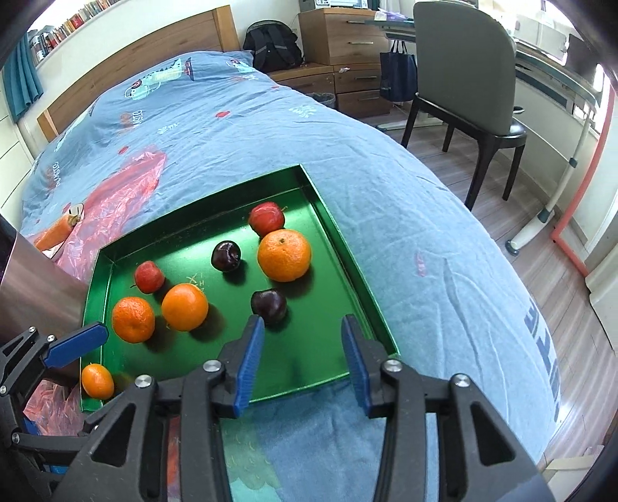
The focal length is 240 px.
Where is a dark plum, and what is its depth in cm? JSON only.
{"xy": [269, 305], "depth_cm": 17.2}
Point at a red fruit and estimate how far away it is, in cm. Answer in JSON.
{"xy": [267, 218], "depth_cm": 21.6}
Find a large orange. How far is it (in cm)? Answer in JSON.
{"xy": [284, 255], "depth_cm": 18.1}
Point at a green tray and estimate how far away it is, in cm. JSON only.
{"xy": [350, 263], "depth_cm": 18.1}
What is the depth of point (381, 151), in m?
0.299
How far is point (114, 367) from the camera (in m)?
0.175
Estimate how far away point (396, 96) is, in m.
1.114
